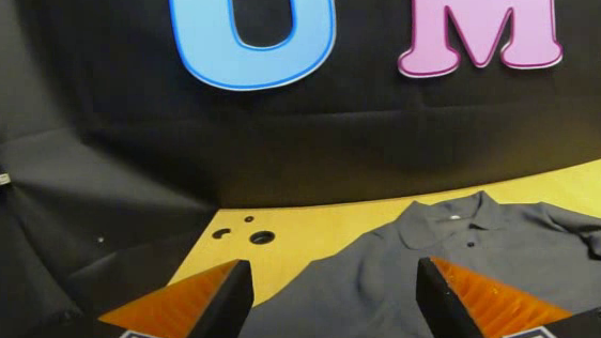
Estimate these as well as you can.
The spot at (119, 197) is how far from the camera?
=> About 70.8 centimeters
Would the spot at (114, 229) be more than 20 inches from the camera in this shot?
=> Yes
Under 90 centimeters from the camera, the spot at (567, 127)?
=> Yes
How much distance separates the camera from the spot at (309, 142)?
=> About 68.1 centimeters
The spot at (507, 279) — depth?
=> About 42.3 centimeters
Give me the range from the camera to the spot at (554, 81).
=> About 54.9 centimeters
